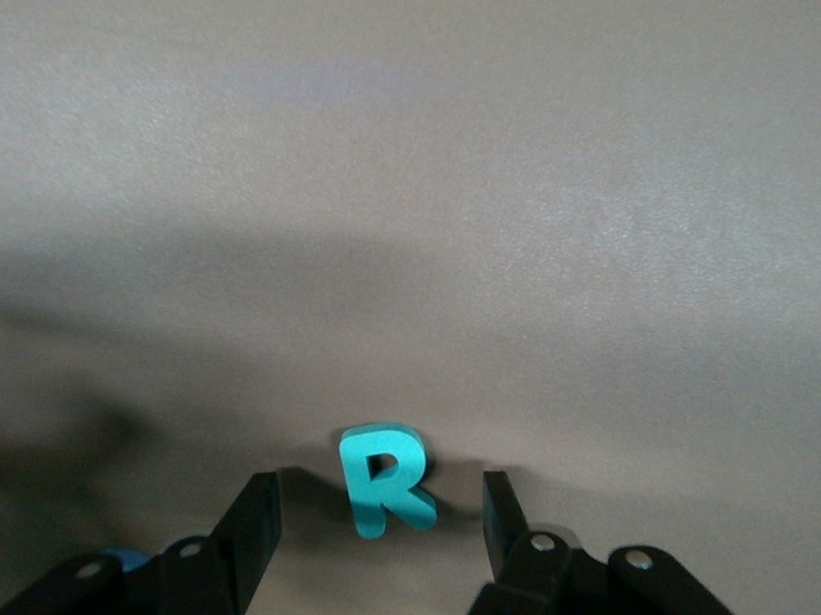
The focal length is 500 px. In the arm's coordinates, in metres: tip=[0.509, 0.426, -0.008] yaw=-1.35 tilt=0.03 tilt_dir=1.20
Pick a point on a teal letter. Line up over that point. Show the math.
Teal letter: pixel (391, 490)
Spot straight below the gripper: (380, 490)
Error right in the picture ≈ 0.004 m
Error up in the picture ≈ 0.005 m
Picture right, in the arm's axes = (cos(yaw), sin(yaw)) = (cos(-1.35), sin(-1.35)) = (0.219, -0.976)
Picture up, in the arm's axes = (-sin(yaw), cos(yaw)) = (0.976, 0.219)
Move = error right × picture right + error up × picture up = 0.004 × (0.219, -0.976) + 0.005 × (0.976, 0.219) = (0.006, -0.003) m
Target = tip + move = (0.509, 0.426) + (0.006, -0.003) = (0.515, 0.423) m
Length of the move = √(0.006² + (-0.003)²) = 0.007 m
Lined up before moving (within 0.02 m)? 0.007 < 0.02, so yes
